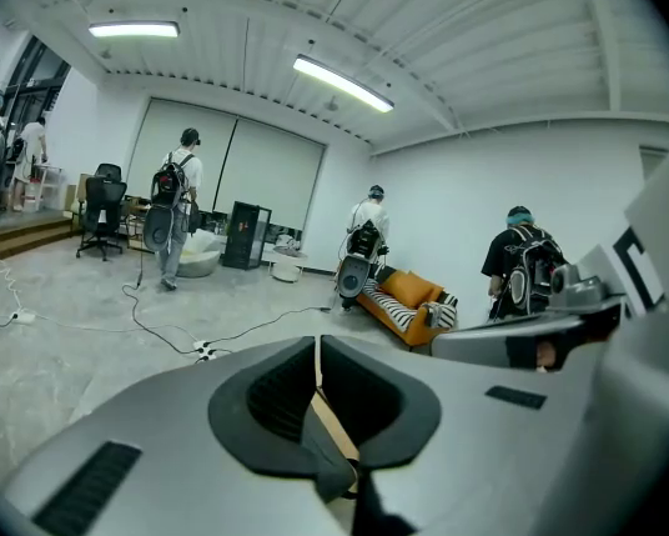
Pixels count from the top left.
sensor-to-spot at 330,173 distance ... 3.0m
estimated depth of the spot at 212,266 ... 2.0m
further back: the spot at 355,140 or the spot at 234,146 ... The spot at 355,140
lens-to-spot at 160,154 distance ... 1.8m
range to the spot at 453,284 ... 1.9m
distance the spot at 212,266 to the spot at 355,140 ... 3.1m
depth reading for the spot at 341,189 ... 3.1m
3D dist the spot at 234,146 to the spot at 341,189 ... 1.9m
